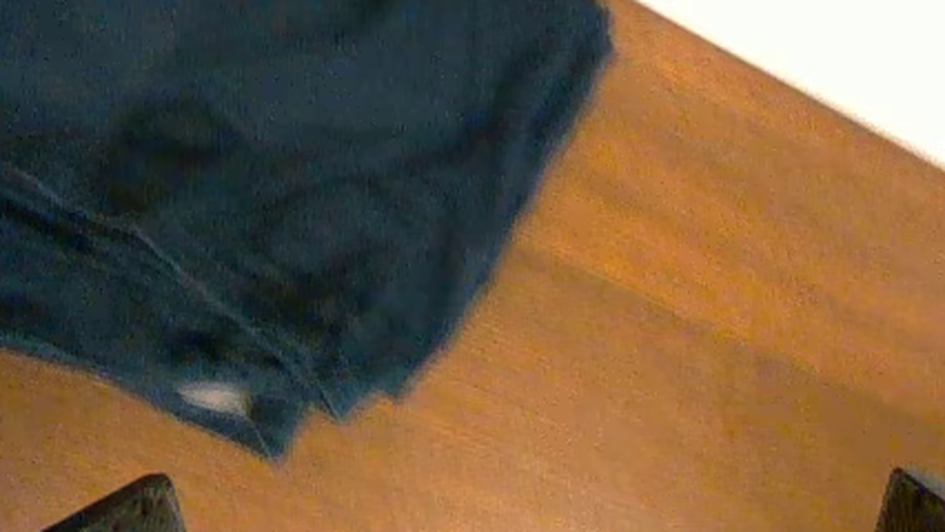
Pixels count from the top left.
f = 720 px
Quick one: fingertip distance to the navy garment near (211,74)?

About 0.262 meters straight-line.

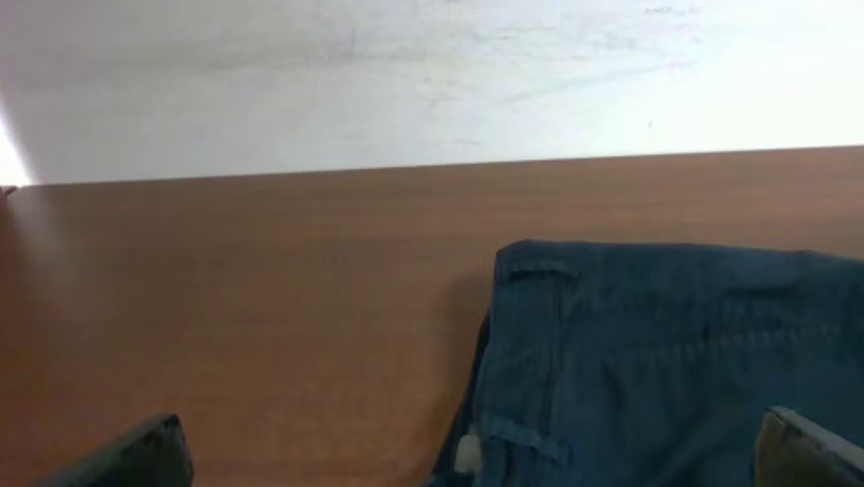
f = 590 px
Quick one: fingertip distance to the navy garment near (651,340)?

About 0.289 meters straight-line.

